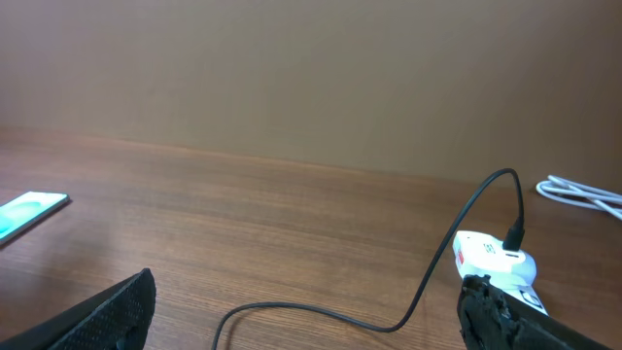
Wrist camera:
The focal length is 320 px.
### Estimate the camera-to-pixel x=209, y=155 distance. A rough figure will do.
0.64 m

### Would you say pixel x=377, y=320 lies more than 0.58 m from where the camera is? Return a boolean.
false

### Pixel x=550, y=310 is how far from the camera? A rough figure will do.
0.33 m

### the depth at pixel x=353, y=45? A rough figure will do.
0.52 m

